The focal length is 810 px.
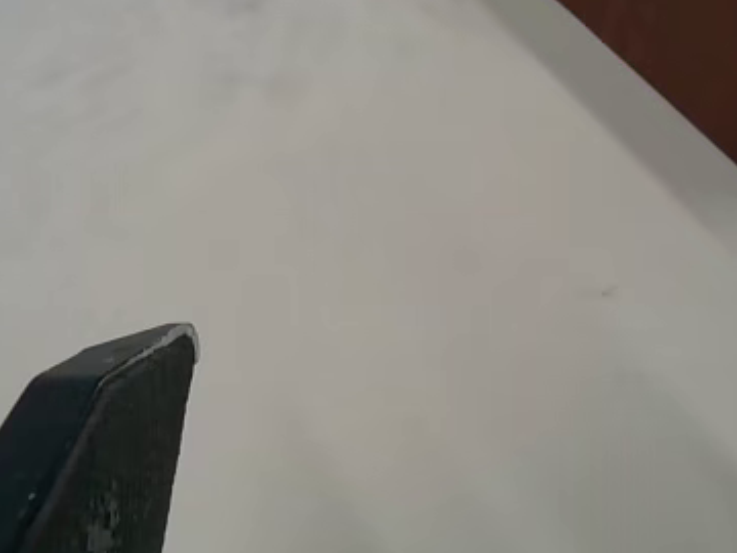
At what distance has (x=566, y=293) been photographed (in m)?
0.18

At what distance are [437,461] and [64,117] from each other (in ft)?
0.48

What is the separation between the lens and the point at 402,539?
0.14m

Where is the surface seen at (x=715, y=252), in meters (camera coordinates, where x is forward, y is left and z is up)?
(0.189, -0.083, 0.006)

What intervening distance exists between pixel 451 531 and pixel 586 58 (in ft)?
0.49

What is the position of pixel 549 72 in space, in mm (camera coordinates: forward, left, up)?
(231, -52, 59)

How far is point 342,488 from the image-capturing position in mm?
150

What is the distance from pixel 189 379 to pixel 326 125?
0.13 metres

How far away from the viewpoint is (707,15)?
0.19m

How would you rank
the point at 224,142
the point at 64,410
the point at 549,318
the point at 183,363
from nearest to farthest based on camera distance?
the point at 64,410 < the point at 183,363 < the point at 549,318 < the point at 224,142

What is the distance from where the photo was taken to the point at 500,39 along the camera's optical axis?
24.0 centimetres

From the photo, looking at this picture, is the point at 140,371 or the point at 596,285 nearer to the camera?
the point at 140,371

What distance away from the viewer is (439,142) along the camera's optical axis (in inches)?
8.53

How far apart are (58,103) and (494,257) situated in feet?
0.44

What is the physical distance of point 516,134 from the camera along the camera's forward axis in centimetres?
21.8

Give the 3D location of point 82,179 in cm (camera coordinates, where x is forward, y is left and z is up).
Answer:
(21.5, 7.5, 2.6)

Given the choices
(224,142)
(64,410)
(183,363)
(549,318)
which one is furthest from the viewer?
(224,142)

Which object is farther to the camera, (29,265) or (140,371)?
(29,265)

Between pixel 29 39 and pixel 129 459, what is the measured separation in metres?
0.21

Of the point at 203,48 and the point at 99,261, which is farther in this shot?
the point at 203,48

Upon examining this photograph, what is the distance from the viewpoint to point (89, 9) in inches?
10.25

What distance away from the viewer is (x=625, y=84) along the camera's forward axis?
225mm
